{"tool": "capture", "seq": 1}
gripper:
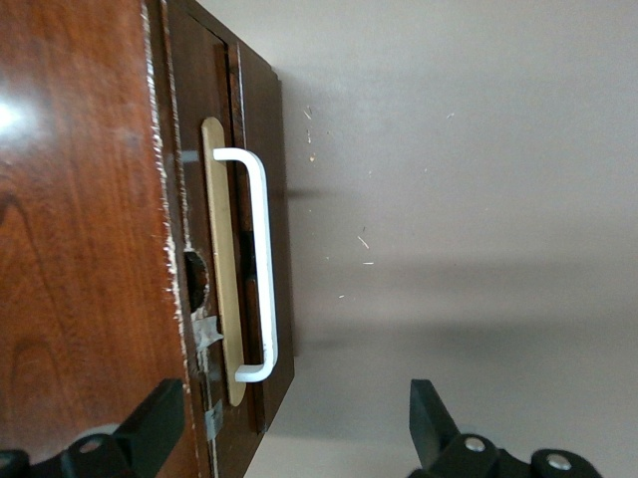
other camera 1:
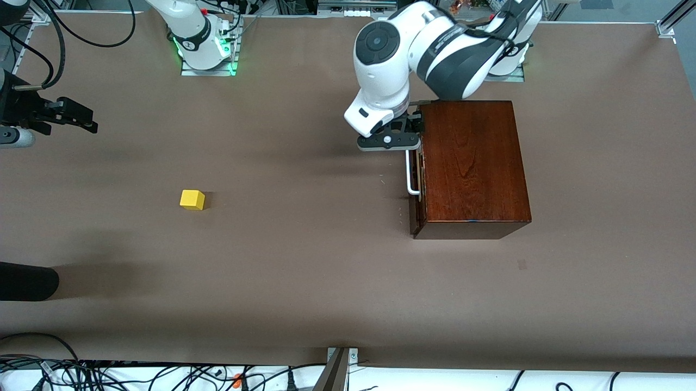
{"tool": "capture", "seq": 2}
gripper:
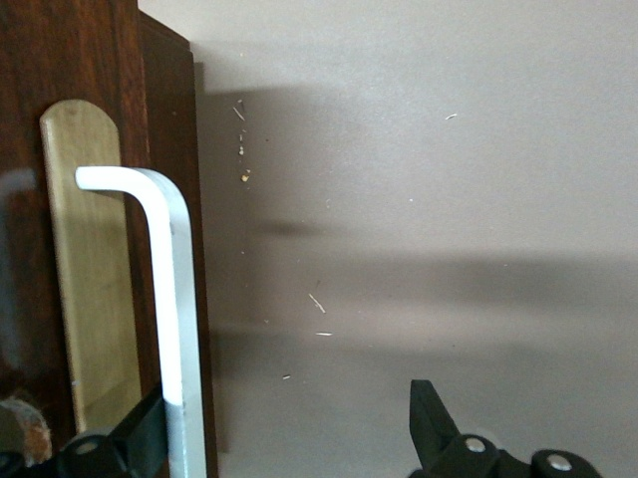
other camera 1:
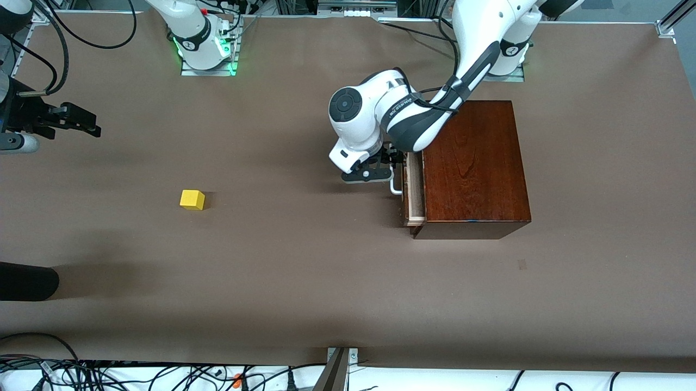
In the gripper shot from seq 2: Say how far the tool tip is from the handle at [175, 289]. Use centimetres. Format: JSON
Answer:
{"estimate_cm": 7.3}
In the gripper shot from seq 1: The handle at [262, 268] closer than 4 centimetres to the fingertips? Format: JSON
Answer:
{"estimate": false}
